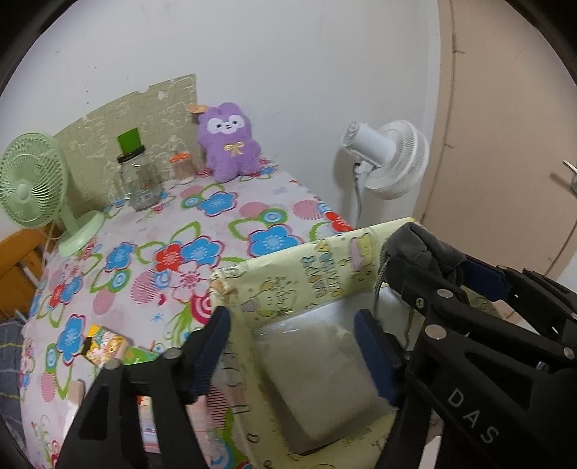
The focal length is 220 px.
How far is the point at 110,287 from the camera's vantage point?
26.4cm

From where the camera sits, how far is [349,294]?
0.733 ft

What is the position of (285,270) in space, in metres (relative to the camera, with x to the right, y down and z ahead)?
(-0.004, 0.014, 0.171)

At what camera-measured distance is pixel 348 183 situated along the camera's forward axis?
2.825 feet

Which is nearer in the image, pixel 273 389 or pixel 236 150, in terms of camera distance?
pixel 273 389

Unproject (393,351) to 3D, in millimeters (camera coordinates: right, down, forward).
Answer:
(38, 36, 69)

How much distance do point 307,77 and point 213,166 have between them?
1.317ft

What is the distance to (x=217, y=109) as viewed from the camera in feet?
1.532

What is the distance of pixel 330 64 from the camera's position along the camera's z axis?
1.657ft

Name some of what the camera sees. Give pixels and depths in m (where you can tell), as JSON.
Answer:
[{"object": "folded white cloth", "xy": [317, 382], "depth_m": 0.161}, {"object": "purple plush", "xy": [229, 141], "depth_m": 0.447}, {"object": "flowered table", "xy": [216, 217], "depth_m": 0.377}, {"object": "pouch", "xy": [426, 245], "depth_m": 0.103}, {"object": "yellow printed fabric box", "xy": [307, 263], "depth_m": 0.175}, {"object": "green fan", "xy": [32, 180]}]

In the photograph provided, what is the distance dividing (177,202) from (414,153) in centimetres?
62.7

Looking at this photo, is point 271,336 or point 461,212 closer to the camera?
point 271,336

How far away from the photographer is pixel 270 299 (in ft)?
0.609

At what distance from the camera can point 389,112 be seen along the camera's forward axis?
0.709 metres

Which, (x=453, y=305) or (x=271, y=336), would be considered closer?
(x=453, y=305)

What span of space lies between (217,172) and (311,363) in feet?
1.448

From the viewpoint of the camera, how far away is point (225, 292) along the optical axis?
0.149 meters

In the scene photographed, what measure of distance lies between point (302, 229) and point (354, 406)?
257 mm
